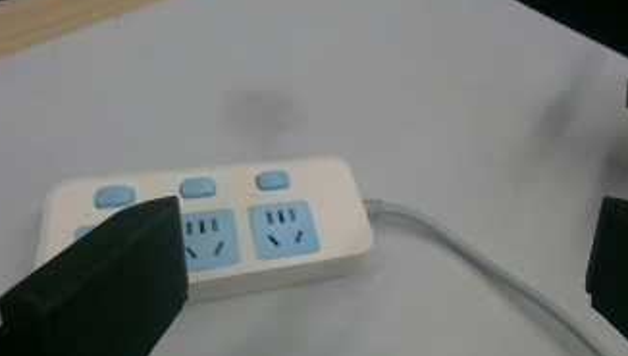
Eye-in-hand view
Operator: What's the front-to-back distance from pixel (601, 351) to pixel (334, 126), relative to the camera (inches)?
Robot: 4
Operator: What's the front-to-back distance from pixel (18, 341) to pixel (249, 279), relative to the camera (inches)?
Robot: 6
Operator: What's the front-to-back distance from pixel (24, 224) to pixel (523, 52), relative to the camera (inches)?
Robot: 8
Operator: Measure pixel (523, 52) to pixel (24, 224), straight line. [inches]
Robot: 18
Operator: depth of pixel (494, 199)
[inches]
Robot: 12
